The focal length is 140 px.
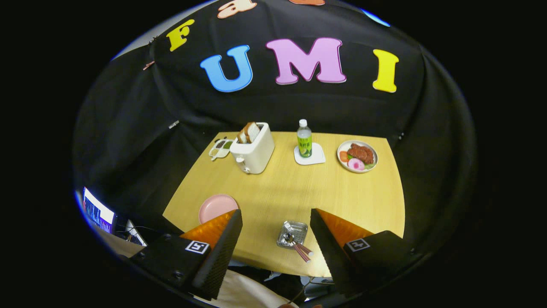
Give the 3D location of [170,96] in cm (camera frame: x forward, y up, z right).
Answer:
(74.8, 57.7, -84.8)

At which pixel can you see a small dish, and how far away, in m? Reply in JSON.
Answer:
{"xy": [219, 149], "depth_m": 0.849}

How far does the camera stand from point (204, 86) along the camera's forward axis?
691mm

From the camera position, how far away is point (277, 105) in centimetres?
73.7

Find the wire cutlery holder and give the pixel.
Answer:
[293, 230]

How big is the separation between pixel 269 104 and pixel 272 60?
0.30 metres

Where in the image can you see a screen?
[98,211]

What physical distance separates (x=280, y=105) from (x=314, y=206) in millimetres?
615

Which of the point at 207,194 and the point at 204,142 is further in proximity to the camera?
the point at 204,142

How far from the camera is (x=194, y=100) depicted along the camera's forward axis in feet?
2.64

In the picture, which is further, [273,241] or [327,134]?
[327,134]

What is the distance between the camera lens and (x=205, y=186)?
25.38 inches

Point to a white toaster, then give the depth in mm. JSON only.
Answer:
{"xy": [253, 149], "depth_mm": 541}

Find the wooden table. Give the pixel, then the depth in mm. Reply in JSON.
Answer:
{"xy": [282, 192], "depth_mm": 546}

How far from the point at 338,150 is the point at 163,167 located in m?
1.26

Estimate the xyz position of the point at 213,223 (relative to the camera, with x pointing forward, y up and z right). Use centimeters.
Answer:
(10.6, -6.6, -5.8)

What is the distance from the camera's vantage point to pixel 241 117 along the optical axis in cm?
86.8

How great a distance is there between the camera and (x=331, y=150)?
664 mm

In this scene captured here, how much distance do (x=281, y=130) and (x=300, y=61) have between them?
1.661ft

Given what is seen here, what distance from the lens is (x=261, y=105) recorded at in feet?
2.48

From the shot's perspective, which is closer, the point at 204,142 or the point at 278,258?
the point at 278,258

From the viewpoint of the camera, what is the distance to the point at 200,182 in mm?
671

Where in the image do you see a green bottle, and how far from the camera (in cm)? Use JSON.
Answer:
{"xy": [304, 139], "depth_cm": 54.3}
